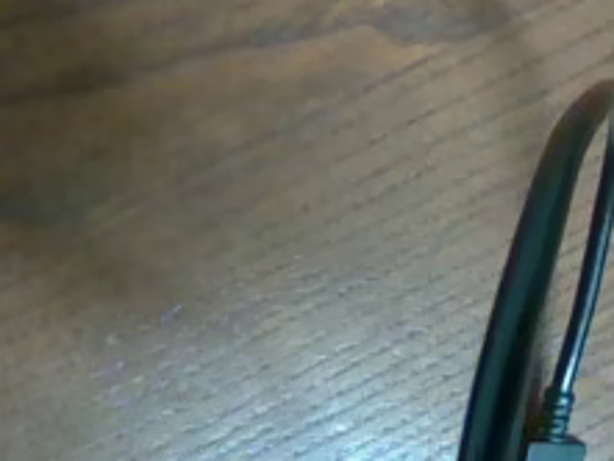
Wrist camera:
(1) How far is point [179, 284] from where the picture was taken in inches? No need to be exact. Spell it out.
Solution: seven inches
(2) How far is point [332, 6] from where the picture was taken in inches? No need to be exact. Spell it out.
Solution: seven inches
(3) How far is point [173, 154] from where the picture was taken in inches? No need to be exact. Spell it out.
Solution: seven inches
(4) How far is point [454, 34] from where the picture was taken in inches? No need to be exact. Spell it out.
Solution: seven inches
